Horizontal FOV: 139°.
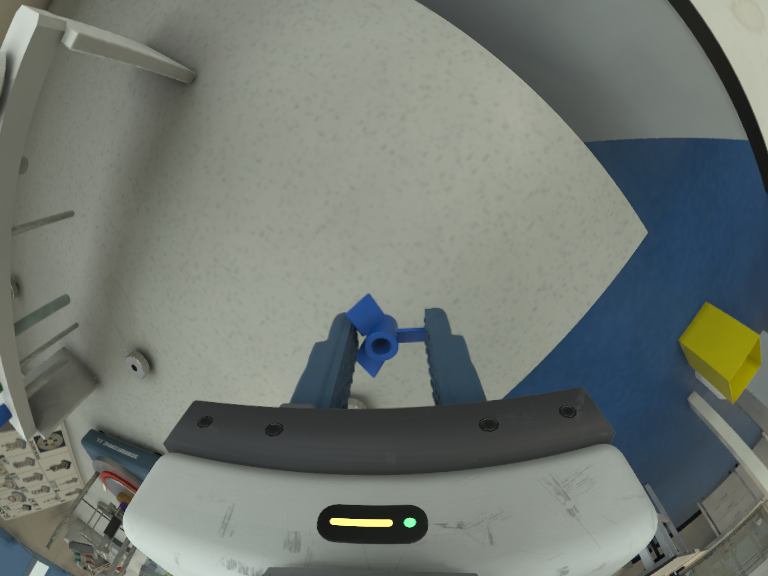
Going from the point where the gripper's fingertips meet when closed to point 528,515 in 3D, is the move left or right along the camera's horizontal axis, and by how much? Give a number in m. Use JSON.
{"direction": "right", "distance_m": 0.022}

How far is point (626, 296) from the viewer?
42.34 inches

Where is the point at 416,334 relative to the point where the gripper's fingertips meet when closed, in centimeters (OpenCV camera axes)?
(1.2, 0.2, -1.2)

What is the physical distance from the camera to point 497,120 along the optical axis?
0.185 m

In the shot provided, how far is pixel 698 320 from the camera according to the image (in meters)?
1.075

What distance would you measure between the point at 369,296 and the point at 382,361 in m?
0.033

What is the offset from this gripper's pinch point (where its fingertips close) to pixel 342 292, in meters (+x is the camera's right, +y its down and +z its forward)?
(-0.034, -0.017, 0.069)

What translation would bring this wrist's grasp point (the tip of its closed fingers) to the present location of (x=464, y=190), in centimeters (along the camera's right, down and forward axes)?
(5.1, -8.7, 4.1)

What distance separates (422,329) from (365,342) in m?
0.027

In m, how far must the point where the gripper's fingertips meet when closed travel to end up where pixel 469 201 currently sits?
0.106

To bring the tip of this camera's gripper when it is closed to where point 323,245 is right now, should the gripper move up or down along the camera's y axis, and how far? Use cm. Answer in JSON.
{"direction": "up", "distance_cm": 5.0}

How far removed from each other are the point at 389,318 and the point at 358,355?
2.6 centimetres

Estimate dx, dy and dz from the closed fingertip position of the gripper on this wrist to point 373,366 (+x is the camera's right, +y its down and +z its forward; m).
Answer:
(-0.009, 0.019, -0.006)

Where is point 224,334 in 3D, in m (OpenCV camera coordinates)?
(-0.138, 0.040, 0.248)

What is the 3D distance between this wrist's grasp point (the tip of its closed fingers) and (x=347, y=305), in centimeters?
7.9

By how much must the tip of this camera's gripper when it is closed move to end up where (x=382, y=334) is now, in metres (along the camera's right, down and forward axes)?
(-0.004, 0.001, -0.019)

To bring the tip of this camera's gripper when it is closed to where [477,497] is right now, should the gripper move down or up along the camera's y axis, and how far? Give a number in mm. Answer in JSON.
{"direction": "down", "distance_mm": 17}

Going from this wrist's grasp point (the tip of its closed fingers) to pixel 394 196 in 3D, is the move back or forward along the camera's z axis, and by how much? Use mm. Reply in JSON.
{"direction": "forward", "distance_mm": 44}

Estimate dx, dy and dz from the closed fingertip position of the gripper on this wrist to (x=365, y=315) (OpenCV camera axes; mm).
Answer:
(-12, -7, -13)

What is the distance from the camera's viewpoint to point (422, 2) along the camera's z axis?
27.4 centimetres
